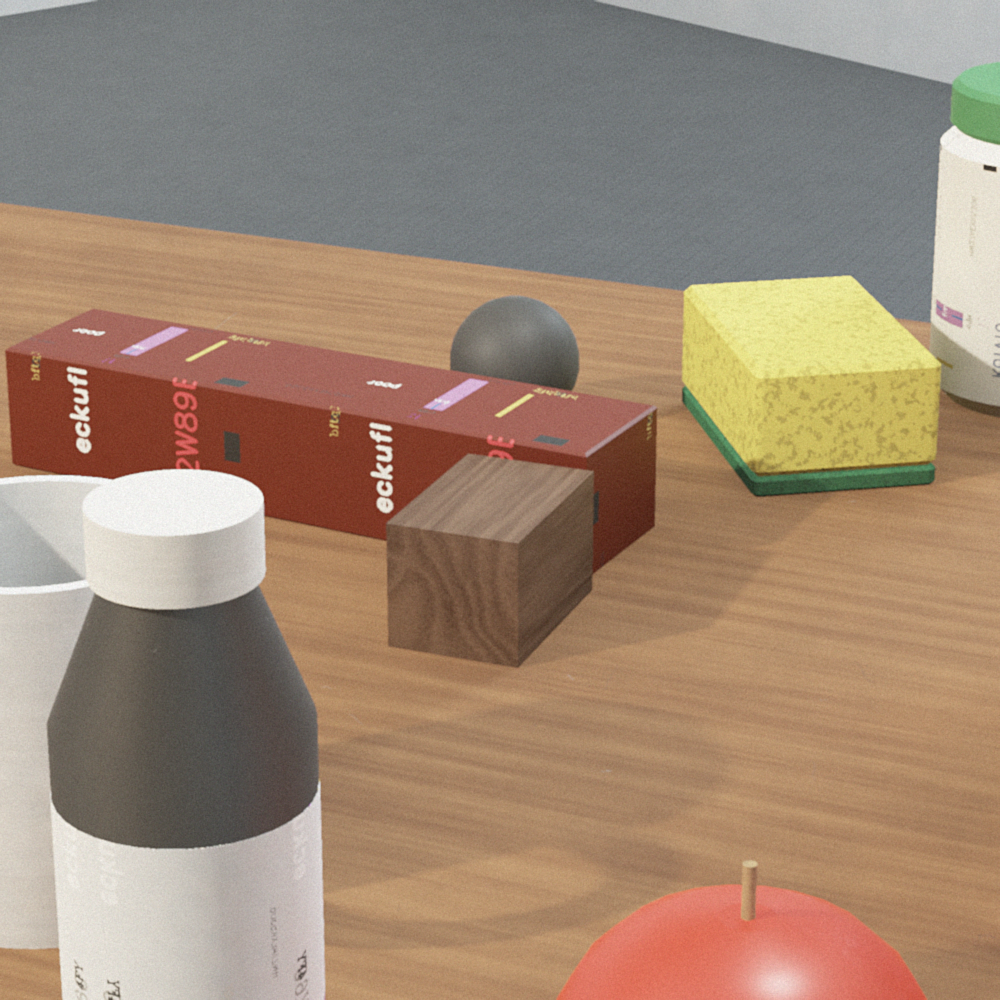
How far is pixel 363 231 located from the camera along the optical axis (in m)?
3.331

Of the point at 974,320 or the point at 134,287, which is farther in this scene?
the point at 134,287

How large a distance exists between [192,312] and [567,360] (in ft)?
0.580

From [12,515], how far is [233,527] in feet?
0.569

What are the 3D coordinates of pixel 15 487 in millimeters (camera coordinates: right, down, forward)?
(-105, -3, 649)

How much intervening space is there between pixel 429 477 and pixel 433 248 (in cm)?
247.0

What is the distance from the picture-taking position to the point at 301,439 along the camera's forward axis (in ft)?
2.726

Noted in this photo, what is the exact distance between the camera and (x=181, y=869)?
1.633 ft

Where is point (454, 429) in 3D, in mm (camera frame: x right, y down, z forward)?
(-12, -19, 806)

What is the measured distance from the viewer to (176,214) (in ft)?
11.140

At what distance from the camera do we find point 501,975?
0.611 meters

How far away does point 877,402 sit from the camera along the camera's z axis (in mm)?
856

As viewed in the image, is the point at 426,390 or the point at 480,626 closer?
the point at 480,626

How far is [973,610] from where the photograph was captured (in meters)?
0.785

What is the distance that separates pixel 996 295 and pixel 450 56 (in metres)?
3.283

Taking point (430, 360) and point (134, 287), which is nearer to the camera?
point (430, 360)

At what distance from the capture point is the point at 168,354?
2.839 ft
